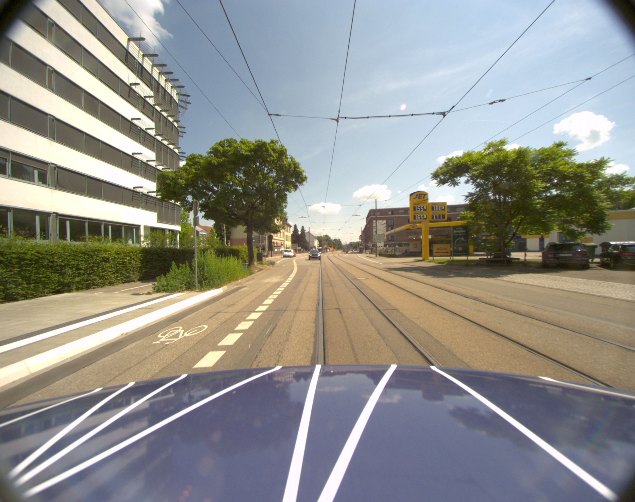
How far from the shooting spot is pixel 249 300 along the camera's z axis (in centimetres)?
766

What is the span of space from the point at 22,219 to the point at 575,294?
101 feet

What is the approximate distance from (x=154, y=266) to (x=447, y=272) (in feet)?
56.5

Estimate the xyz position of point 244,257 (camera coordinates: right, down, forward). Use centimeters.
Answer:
(-849, 40, 2543)

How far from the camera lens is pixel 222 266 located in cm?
1007

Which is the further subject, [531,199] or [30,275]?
[531,199]

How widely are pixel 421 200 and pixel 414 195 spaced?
0.93 m

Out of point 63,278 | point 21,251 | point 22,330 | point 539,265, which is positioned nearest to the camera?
point 22,330

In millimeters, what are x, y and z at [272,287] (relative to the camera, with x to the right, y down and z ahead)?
(-2115, 1545, 10151)

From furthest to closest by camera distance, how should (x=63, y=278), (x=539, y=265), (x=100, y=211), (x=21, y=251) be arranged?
(x=100, y=211)
(x=539, y=265)
(x=63, y=278)
(x=21, y=251)

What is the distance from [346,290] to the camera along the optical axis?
8796 millimetres

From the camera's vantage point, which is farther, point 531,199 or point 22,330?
point 531,199

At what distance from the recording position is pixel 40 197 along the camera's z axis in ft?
44.3

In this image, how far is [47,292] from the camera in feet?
24.7

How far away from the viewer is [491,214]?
63.7 ft

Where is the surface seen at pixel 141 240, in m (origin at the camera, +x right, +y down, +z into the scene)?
(-16.77, -1.23, 21.16)

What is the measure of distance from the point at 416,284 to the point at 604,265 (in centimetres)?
1478

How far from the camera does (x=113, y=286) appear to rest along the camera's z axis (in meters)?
9.90

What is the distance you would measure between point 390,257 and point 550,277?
25.3 m

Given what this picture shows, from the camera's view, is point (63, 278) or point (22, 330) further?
point (63, 278)

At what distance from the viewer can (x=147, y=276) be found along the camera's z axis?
11.6 m

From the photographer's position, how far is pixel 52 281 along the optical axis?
7.48m

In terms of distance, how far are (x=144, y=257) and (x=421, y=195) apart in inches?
1015
